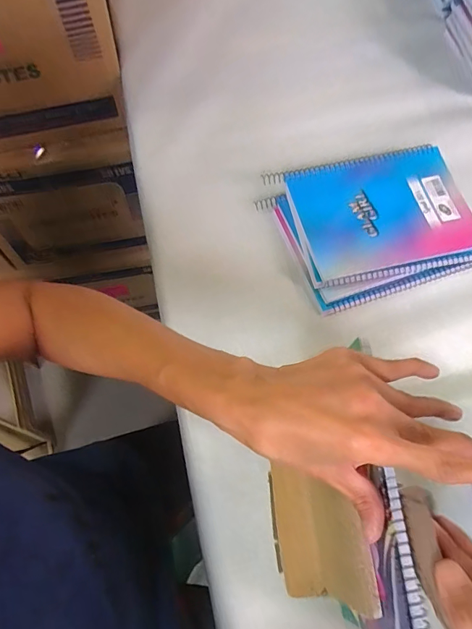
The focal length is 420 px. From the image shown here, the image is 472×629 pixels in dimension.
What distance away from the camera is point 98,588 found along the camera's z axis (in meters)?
0.314

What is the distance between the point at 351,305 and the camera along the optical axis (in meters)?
0.476

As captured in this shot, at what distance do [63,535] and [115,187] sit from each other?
62.4 cm

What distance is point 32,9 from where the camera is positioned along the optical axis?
53.1 centimetres

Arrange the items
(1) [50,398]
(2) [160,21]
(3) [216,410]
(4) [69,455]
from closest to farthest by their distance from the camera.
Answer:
(3) [216,410]
(4) [69,455]
(2) [160,21]
(1) [50,398]

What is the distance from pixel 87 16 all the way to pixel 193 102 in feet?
0.495

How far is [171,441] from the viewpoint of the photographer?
57.2 centimetres

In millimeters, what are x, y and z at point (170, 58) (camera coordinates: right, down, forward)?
(-94, -357, 654)

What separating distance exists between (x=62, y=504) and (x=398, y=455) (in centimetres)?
26.1

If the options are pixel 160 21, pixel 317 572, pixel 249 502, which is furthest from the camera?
pixel 160 21

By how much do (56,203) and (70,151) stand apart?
106 millimetres

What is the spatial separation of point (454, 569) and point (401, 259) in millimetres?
335

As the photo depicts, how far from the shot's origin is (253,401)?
24.7 cm

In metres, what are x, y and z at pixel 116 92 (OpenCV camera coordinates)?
(-0.175, -0.315, 0.658)

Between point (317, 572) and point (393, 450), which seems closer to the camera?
point (393, 450)

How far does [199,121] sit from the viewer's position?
581mm

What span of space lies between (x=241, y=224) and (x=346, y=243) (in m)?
0.128

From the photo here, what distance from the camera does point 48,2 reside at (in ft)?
1.713

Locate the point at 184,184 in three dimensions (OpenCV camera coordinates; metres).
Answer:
(-0.064, -0.157, 0.550)

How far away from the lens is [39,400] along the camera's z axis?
1.295 metres

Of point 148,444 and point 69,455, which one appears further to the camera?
point 148,444

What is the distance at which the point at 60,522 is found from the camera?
30.3 centimetres

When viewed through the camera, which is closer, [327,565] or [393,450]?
[393,450]
